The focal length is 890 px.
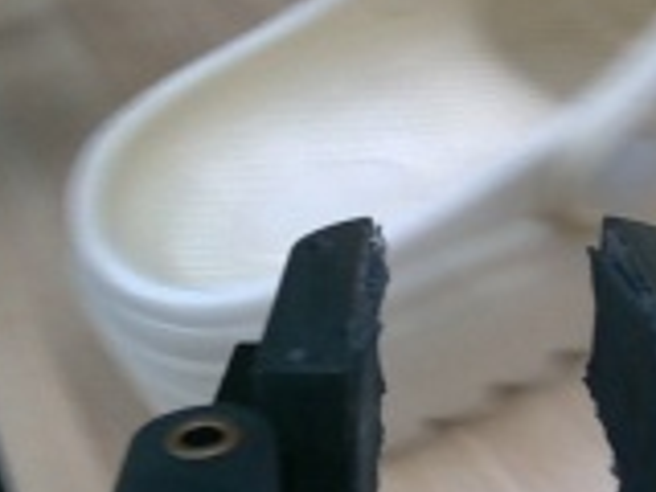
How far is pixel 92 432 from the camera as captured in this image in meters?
0.204

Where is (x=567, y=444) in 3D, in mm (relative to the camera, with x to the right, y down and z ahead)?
(49, 41, 180)

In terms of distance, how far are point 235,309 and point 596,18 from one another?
0.400ft

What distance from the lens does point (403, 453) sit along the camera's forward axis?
0.186 m

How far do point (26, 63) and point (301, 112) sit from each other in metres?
0.135

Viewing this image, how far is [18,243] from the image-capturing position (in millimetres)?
248

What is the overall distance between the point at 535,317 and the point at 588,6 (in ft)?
0.288

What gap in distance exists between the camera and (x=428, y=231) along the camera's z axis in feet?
0.539

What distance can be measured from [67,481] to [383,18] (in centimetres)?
12.8

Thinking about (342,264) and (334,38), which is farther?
(334,38)

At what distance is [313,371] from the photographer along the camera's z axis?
0.242 feet

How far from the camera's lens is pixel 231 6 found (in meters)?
0.309

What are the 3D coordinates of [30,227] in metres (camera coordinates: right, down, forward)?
(-0.081, -0.005, 0.253)

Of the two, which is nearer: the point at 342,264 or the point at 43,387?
the point at 342,264

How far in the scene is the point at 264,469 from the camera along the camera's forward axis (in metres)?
0.068

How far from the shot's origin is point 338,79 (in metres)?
0.216

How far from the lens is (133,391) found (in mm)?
209

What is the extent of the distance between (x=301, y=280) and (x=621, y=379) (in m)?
0.034

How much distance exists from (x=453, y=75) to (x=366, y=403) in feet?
0.497

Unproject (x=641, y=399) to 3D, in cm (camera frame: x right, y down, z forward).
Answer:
(3.0, 1.5, 8.4)

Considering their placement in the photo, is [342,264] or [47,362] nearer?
[342,264]
